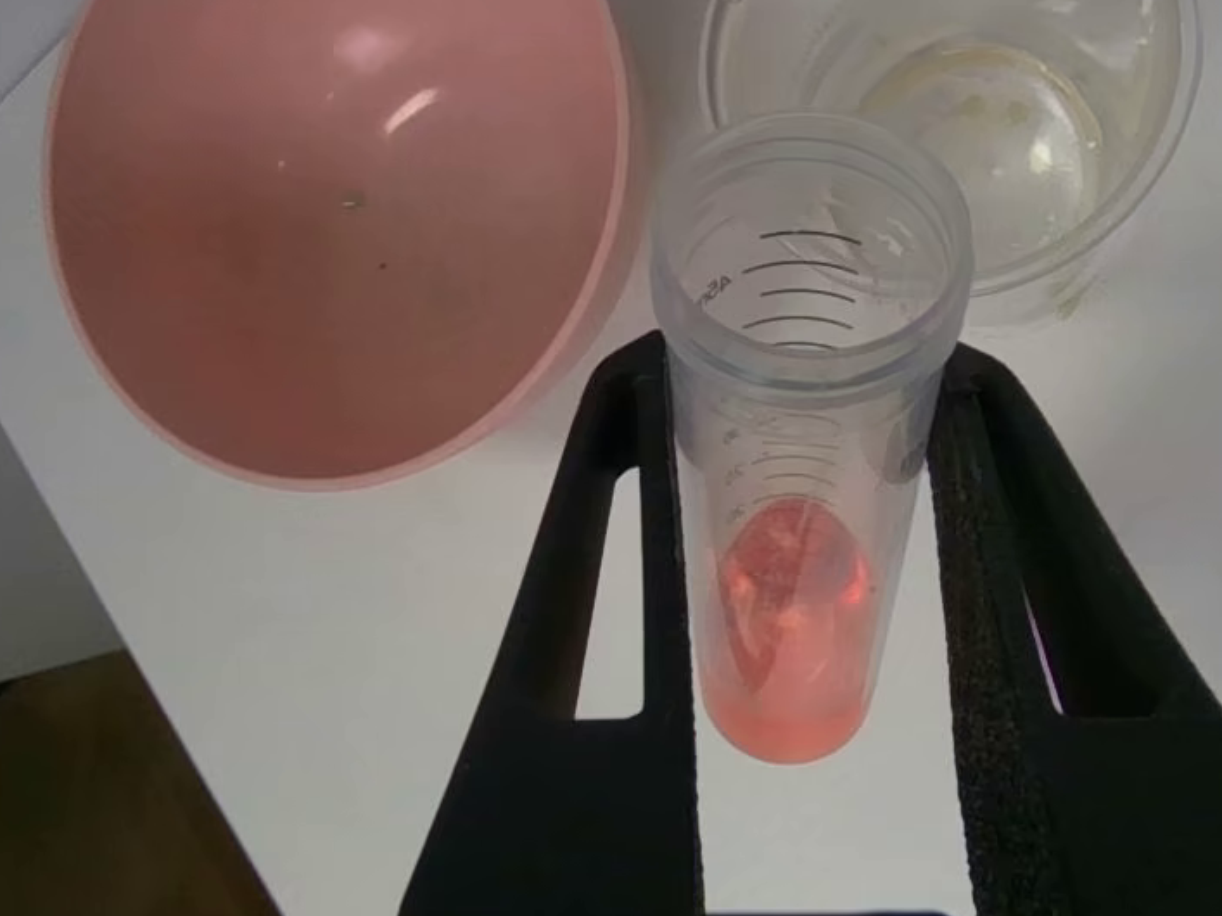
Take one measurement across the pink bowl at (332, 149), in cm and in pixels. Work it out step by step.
Real size ≈ 14.2 cm
Edge pixels: (45, 154), (630, 154)
Size in pixels = 630 − 45 = 585 px
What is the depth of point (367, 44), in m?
0.304
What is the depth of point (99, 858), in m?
1.330
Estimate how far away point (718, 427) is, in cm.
11.6
